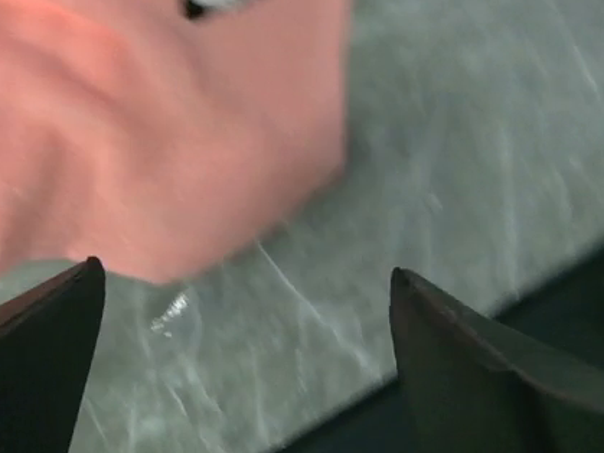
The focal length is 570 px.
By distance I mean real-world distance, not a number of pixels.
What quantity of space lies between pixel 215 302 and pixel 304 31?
0.14m

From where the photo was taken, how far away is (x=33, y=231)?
24.3 cm

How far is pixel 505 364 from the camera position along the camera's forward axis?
0.09 m

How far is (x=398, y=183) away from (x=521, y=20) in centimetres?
11.2

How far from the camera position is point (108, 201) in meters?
0.27

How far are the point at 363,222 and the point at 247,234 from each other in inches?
2.50

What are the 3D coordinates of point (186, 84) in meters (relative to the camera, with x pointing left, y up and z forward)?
(0.055, 0.068, 0.266)

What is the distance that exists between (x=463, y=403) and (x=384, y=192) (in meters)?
0.21

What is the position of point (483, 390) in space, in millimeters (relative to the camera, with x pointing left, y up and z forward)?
(-29, -26, 91)

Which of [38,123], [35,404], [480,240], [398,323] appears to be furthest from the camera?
[480,240]

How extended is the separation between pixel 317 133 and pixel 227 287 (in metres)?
0.09

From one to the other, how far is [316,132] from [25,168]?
13.8 cm

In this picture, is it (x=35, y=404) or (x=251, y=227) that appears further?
(x=251, y=227)

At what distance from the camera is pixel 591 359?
34.8 centimetres

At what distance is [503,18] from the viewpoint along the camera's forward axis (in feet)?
1.01

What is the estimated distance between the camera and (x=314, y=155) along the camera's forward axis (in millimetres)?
287

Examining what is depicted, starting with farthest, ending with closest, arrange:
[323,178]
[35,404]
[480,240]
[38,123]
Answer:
1. [480,240]
2. [323,178]
3. [38,123]
4. [35,404]

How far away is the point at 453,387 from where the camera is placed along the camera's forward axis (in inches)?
4.16

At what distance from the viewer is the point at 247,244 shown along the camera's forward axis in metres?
0.29

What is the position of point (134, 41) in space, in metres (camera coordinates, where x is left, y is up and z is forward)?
(0.075, 0.083, 0.247)

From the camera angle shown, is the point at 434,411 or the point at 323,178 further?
the point at 323,178

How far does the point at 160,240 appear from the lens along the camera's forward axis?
28.0 cm

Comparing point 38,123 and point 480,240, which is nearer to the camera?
point 38,123
